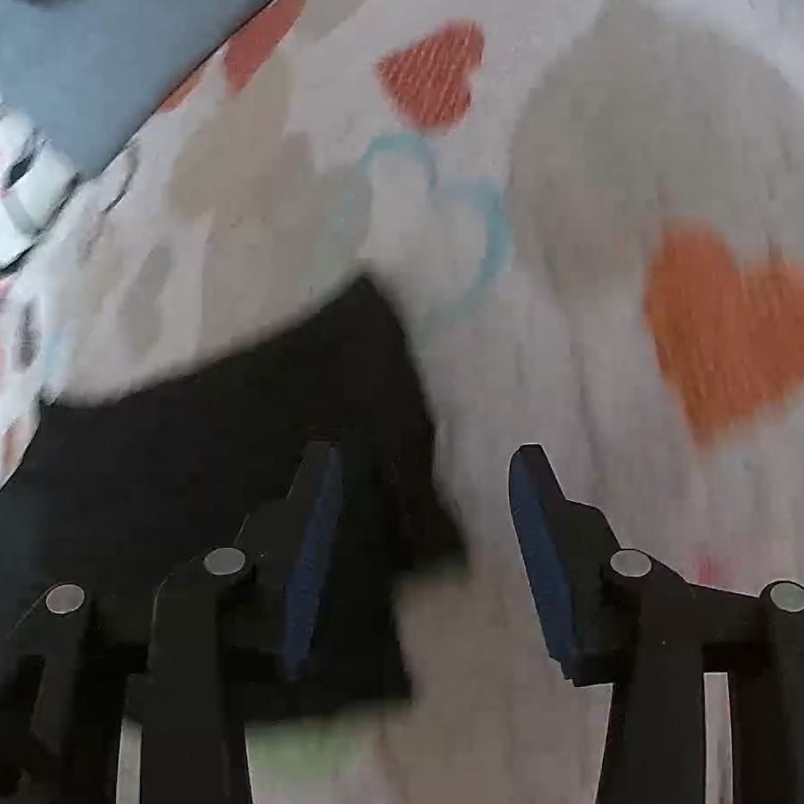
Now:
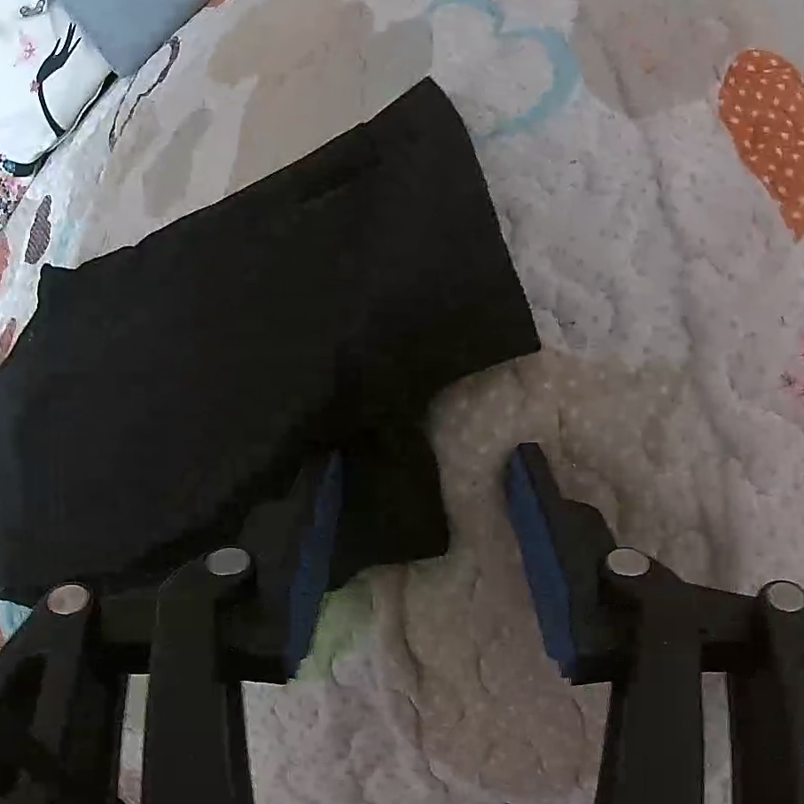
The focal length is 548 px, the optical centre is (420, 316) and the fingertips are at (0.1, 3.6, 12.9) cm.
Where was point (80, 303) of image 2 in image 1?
[78, 441]
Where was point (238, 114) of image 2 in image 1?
[198, 259]
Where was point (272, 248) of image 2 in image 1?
[243, 414]
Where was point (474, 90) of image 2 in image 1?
[411, 265]
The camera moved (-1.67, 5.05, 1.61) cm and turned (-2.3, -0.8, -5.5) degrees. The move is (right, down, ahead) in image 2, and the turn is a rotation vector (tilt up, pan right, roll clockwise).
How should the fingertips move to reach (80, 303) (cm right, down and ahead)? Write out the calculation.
Match in image 1: (78, 441)
Lens distortion: too large to triangulate
Estimated depth ~ 25.9 cm
Right of the camera ~ -18.7 cm
Down from the camera ~ -0.7 cm
From the fingertips = (right, down, depth) - fingertips = (-18.7, -0.7, 25.9) - (0.1, 3.6, 12.9) = (-18.8, -4.3, 13.0) cm
If I closed now, would that point be between the fingertips? no
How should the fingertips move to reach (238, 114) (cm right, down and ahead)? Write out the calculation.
Match in image 1: (198, 259)
Lens distortion: too large to triangulate
Estimated depth ~ 25.8 cm
Right of the camera ~ -9.4 cm
Down from the camera ~ -10.4 cm
From the fingertips = (right, down, depth) - fingertips = (-9.4, -10.4, 25.8) - (0.1, 3.6, 12.9) = (-9.5, -14.0, 12.9) cm
If I closed now, would that point be between the fingertips? no
